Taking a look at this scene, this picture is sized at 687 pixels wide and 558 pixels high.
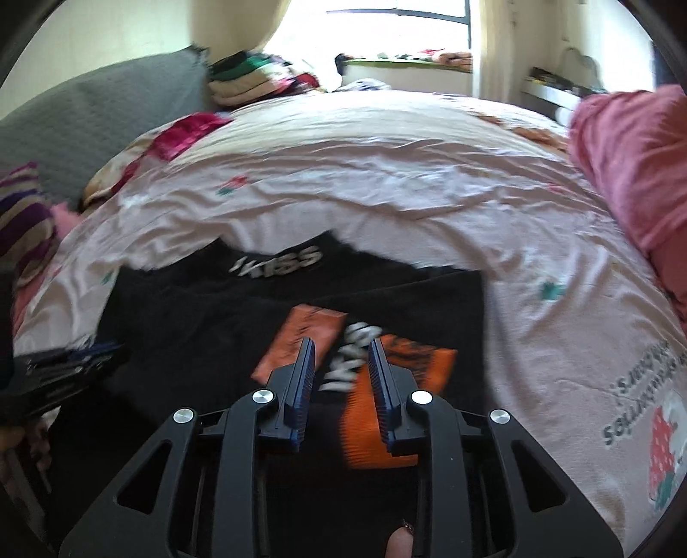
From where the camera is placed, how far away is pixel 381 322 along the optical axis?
0.19m

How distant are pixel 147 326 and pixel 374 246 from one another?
0.804 ft

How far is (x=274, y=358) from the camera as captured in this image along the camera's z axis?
177 mm

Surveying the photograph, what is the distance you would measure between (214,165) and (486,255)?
1.870 ft

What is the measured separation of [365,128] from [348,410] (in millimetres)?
663

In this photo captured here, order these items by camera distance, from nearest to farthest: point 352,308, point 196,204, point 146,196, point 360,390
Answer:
point 360,390
point 352,308
point 196,204
point 146,196

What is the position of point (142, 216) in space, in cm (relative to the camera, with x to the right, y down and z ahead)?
(-40.0, -13.2, 41.0)

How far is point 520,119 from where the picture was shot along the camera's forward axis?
29.71 inches

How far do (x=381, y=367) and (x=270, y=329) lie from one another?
121 mm

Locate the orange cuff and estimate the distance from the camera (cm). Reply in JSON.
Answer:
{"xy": [361, 423], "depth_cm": 13.5}

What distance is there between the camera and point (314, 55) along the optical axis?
164.8 centimetres

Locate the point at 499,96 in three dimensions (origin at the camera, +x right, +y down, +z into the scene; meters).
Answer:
(1.580, -1.849, 1.777)

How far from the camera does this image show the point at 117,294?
218 millimetres

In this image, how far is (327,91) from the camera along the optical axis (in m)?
1.84

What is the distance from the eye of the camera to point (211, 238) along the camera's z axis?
1.036 ft

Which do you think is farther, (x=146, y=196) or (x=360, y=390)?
(x=146, y=196)

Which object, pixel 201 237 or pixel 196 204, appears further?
pixel 196 204

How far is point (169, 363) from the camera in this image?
173mm

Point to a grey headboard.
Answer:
(86, 120)
